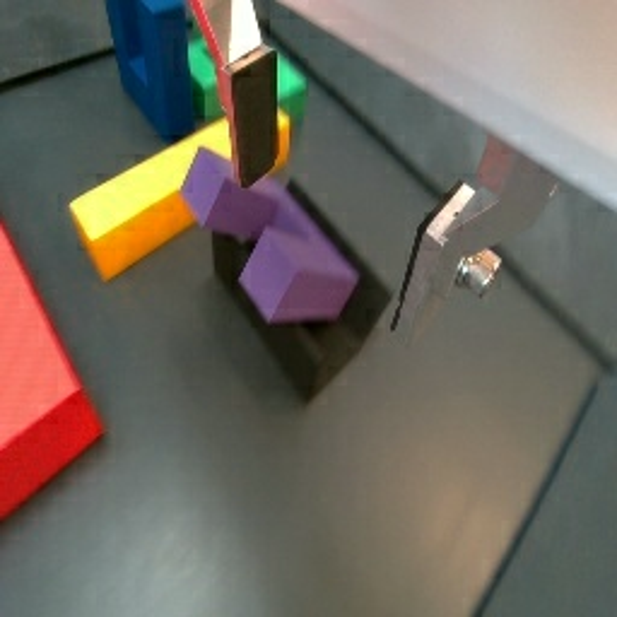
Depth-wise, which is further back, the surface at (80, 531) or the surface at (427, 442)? The surface at (427, 442).
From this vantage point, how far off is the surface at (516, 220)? About 97 mm.
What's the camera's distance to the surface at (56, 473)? About 235 mm.
